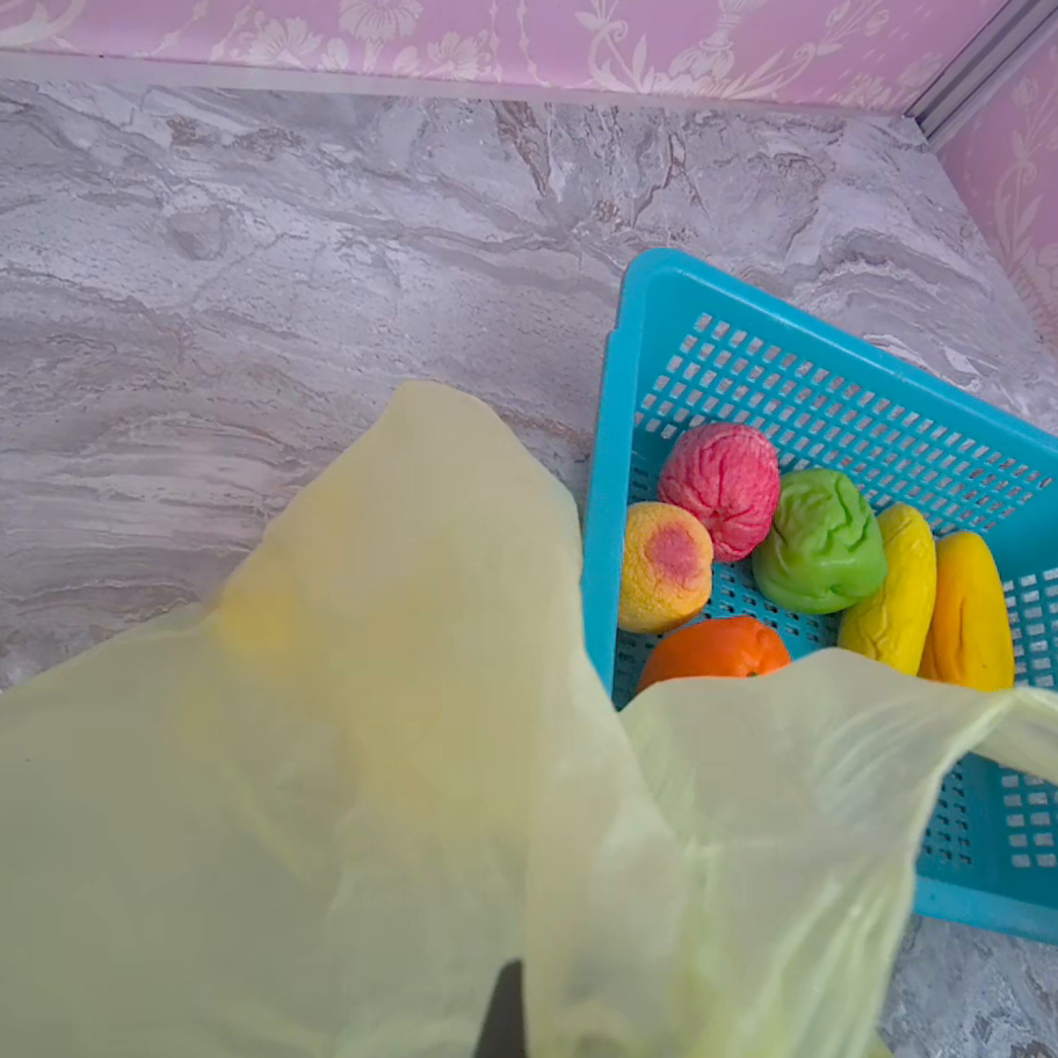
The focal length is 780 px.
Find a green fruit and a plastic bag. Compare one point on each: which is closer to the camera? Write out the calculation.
Green fruit: pixel (820, 558), depth ≈ 42.2 cm
Plastic bag: pixel (55, 988), depth ≈ 26.9 cm
Comparison: 26.9 < 42.2
Answer: plastic bag
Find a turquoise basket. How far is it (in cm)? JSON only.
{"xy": [1029, 868], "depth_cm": 43.8}
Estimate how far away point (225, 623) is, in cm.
32.7
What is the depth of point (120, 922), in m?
0.283
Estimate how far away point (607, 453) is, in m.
0.321
